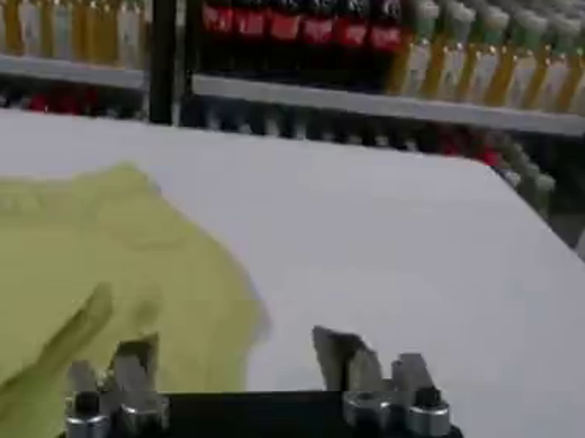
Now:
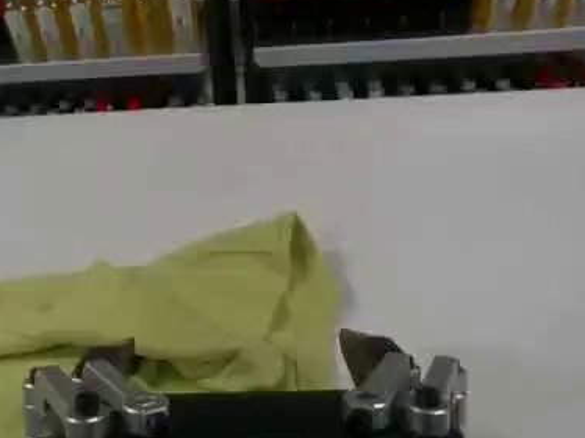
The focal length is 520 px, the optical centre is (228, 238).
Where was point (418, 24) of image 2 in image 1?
[342, 79]
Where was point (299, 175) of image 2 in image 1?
[213, 197]
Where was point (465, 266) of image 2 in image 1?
[336, 289]
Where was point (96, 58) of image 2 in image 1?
[39, 58]
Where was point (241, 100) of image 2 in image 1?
[176, 121]
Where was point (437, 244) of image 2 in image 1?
[317, 269]
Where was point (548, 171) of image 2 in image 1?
[418, 221]
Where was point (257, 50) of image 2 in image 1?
[195, 78]
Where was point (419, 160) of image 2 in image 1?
[317, 198]
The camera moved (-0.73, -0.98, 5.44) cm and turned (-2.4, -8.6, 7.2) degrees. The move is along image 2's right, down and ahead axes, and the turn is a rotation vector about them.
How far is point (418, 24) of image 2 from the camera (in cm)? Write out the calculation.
In image 1: (342, 79)
Lens distortion: small
Corrected for the turn = (342, 79) rotated by (2.4, 8.6, -7.2) degrees = (405, 28)
Disparity in x = 405 − 418 = -13 px
Pixels from centre = 405 − 228 = 177 px
Depth = (focal length × move right − pixels from centre × move ahead) ÷ disparity = (520 × (-0.73) − 177 × 5.44) ÷ (-13) = (-379.6 − 962.88) ÷ (-13) = -1342.48 ÷ (-13) = 103.3 cm
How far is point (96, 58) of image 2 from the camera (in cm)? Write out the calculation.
In image 1: (39, 58)
Lens distortion: small
Corrected for the turn = (39, 58) rotated by (2.4, 8.6, -7.2) degrees = (100, 62)
Disparity in x = 100 − 96 = 4 px, too small to triangulate
Depth by eye ≈ 111.8 cm
